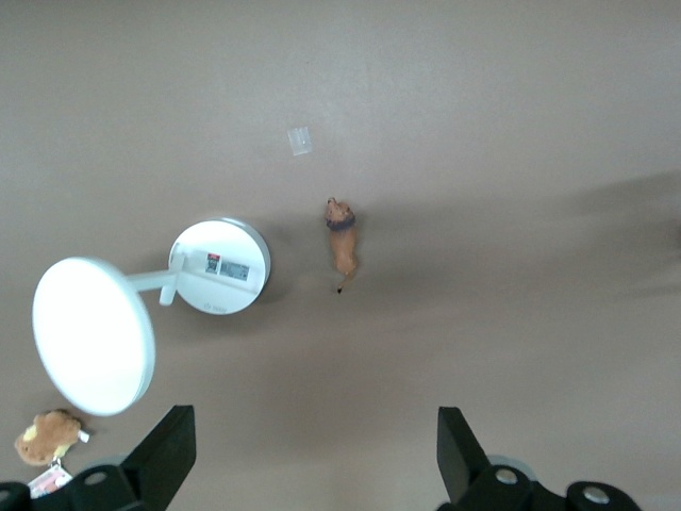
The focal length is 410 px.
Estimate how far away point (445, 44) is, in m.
0.466
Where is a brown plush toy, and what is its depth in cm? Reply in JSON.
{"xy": [48, 438], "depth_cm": 56.5}
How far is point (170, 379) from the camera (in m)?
0.573
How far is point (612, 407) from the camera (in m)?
0.583
